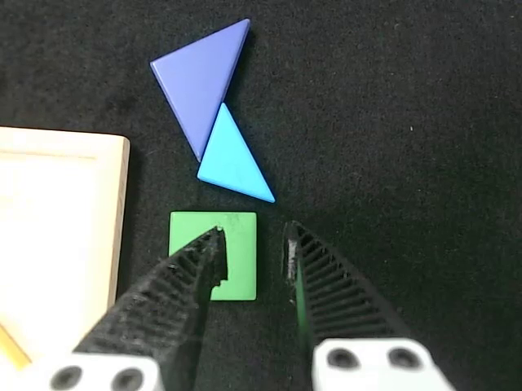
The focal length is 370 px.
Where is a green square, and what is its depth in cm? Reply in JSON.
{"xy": [241, 253], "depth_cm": 15.4}
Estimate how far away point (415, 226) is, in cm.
16.7
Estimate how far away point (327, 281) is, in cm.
10.5
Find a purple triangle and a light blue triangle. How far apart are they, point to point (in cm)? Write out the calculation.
Purple triangle: at (200, 78), depth ~ 16.2 cm
Light blue triangle: at (232, 162), depth ~ 15.9 cm
Gap across the image ~ 4.0 cm
Depth gap = 16.2 - 15.9 = 0.3 cm
Distance = sqrt(gap across the image**2 + depth gap**2) = sqrt(4.0**2 + 0.3**2) = 4.0 cm
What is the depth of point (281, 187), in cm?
16.6
